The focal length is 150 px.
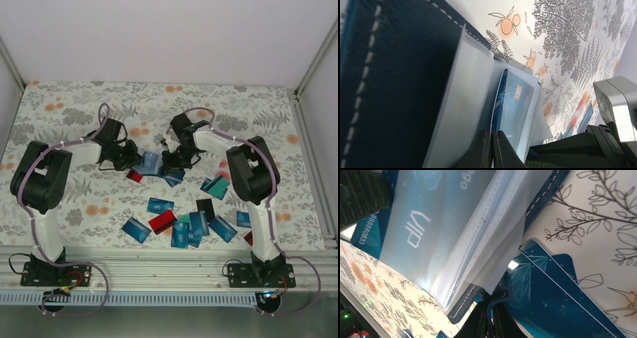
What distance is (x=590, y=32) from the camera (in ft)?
0.744

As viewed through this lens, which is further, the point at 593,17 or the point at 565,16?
the point at 593,17

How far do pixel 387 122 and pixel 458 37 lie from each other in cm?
5.2

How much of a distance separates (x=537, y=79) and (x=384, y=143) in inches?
5.30

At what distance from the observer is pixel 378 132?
0.063 meters

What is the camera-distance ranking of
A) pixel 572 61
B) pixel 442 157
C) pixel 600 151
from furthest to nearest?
1. pixel 572 61
2. pixel 600 151
3. pixel 442 157

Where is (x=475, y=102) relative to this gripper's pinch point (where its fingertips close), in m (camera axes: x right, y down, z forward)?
(-0.011, -0.022, 0.006)

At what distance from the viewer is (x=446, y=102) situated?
85 mm

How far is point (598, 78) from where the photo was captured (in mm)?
369

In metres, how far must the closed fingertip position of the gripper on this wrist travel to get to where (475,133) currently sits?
0.013

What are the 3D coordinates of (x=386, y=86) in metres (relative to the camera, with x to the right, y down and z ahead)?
(-0.043, 0.001, 0.062)

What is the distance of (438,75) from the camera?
0.255 ft

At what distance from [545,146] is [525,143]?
2.3 cm

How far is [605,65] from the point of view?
38.2 centimetres

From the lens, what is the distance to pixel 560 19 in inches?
6.04

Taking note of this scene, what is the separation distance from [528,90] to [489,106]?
52 millimetres

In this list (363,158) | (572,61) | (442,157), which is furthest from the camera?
(572,61)

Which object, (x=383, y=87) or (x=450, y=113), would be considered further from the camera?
(x=450, y=113)

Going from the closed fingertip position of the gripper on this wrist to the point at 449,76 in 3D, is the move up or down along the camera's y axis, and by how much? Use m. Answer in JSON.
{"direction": "up", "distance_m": 0.038}

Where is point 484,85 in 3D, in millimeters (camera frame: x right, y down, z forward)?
(-3, 1, 104)

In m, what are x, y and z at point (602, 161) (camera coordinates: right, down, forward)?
(0.095, 0.065, 0.125)

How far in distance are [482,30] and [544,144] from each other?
0.440 feet

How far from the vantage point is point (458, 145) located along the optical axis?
93 millimetres

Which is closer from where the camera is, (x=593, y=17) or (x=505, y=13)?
(x=505, y=13)

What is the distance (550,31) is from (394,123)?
146 mm

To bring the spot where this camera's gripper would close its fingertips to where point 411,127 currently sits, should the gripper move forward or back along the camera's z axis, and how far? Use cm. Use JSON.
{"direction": "back", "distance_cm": 2.2}

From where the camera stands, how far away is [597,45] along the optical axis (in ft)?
0.902
